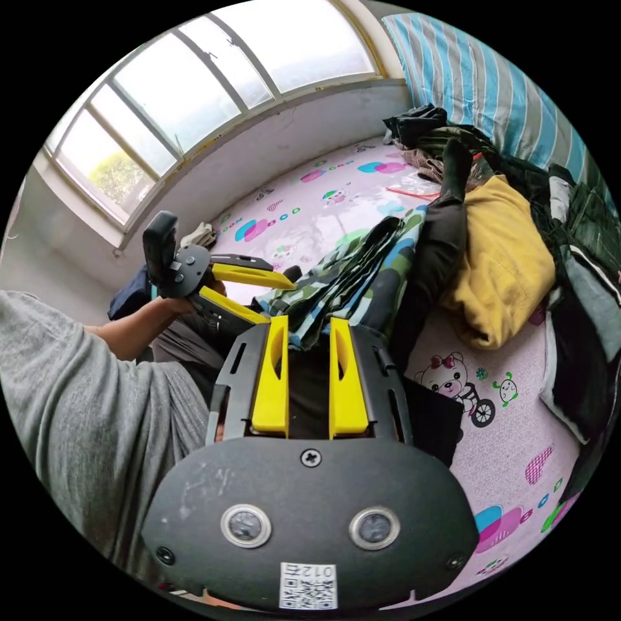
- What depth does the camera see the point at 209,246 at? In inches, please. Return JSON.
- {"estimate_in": 45}
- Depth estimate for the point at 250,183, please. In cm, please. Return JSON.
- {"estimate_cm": 122}
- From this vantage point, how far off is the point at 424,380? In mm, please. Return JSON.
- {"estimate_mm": 358}
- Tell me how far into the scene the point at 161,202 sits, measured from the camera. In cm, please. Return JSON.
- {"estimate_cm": 106}
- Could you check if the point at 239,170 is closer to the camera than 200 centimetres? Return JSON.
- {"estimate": true}
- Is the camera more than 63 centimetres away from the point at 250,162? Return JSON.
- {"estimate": true}
